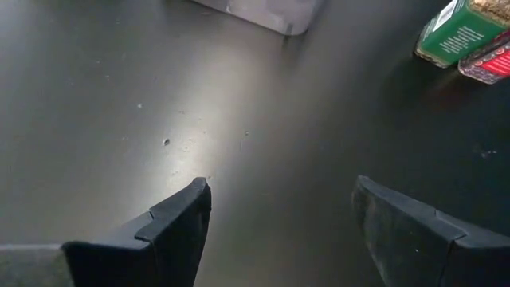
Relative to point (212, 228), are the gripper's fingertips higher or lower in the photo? Higher.
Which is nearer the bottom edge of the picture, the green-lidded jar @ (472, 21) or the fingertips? The fingertips.
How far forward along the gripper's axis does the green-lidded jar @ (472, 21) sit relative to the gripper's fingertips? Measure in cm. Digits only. 15.8
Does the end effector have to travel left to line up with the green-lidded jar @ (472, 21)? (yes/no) No.
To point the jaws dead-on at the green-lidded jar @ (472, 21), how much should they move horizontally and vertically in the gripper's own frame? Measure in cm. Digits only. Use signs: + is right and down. [18.2, -8.2]
